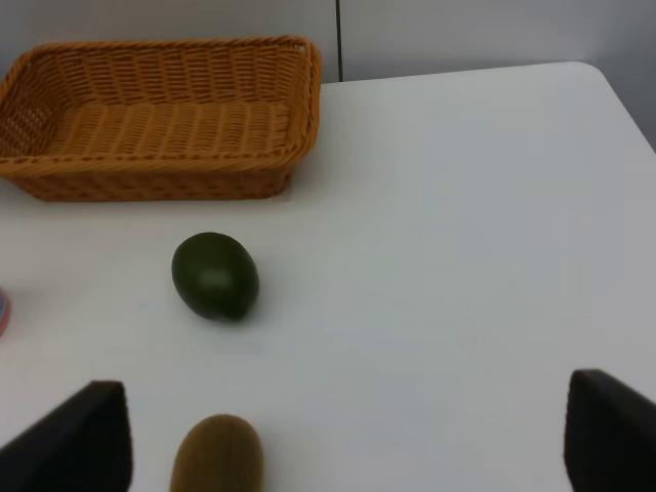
Q: Which is further off, the green fruit or the orange-tan basket?
A: orange-tan basket
Q: Not the length, the width: how wide is the green fruit? Give it in centimetres. Digits only.
A: 6.0
Q: The green fruit at x=215, y=272 and the orange-tan basket at x=108, y=120: distance? Give it in centimetres. Digits only.
A: 31.4
